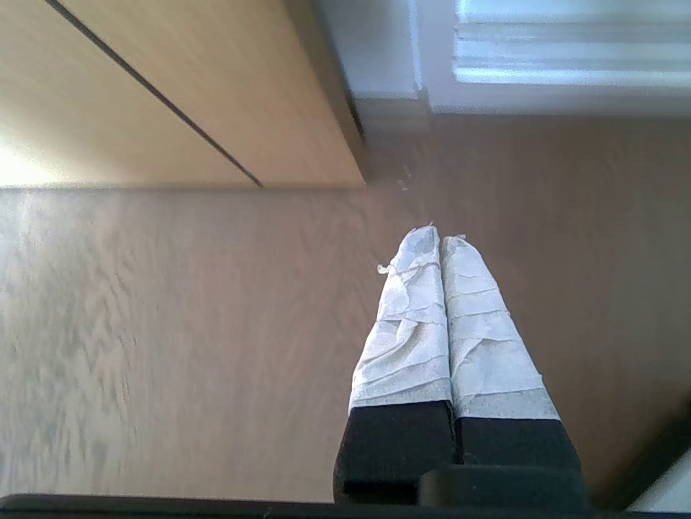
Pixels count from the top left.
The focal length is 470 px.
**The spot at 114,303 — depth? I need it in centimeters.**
about 74 centimeters

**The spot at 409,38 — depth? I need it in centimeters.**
about 53 centimeters

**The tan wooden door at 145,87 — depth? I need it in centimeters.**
about 46 centimeters

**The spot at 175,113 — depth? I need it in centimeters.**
about 50 centimeters

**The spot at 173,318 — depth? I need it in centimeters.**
about 72 centimeters

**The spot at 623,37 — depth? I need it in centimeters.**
about 60 centimeters

